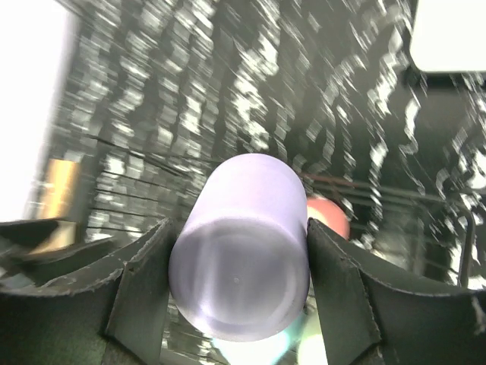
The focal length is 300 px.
> How wide does the lavender cup measure? Tell me briefly.
Around 5.5 cm across.
> How long is the lavender cup please? Tell me briefly.
10.2 cm.
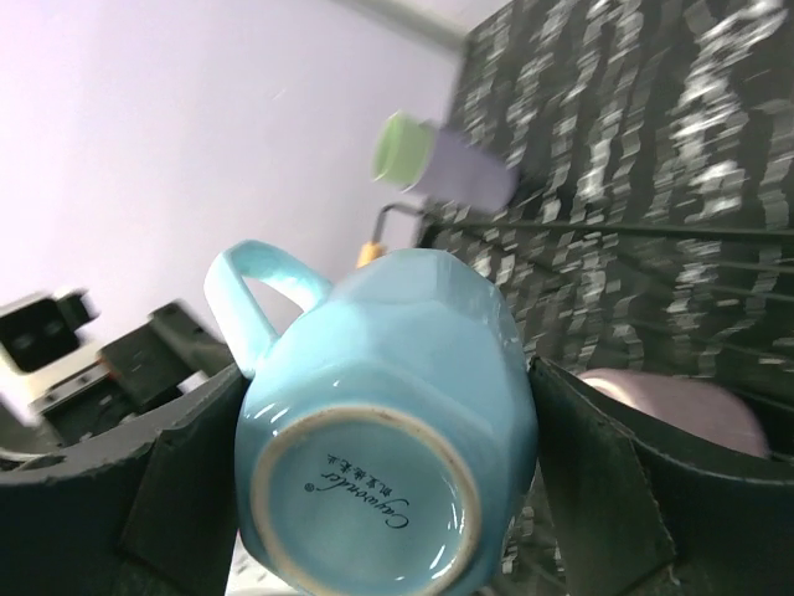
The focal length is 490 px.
> How wide does the mauve cup at (428, 160) measure? Tell me briefly.
Around 8.0 cm across.
> How long is the mauve cup at (428, 160) please? Tell me briefly.
17.7 cm.
